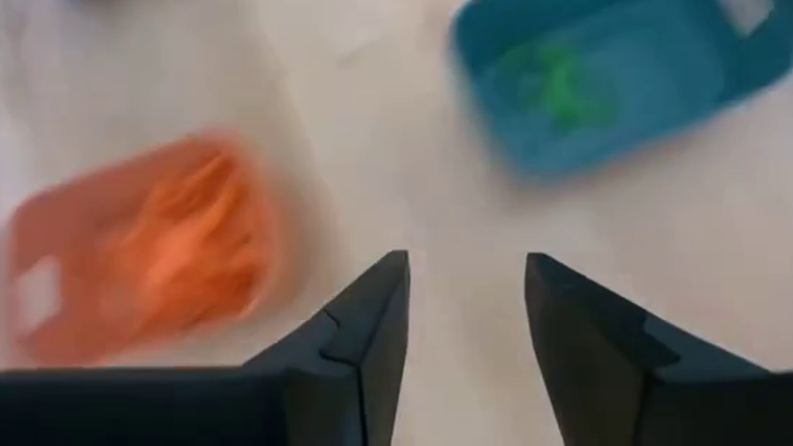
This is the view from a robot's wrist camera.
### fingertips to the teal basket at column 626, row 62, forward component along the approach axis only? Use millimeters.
189 mm

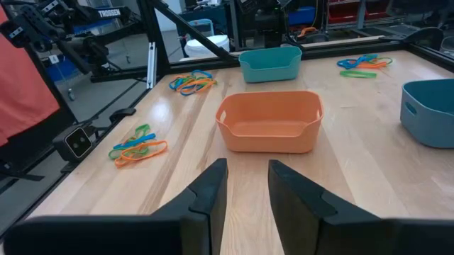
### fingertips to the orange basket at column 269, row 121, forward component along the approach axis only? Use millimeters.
293 mm

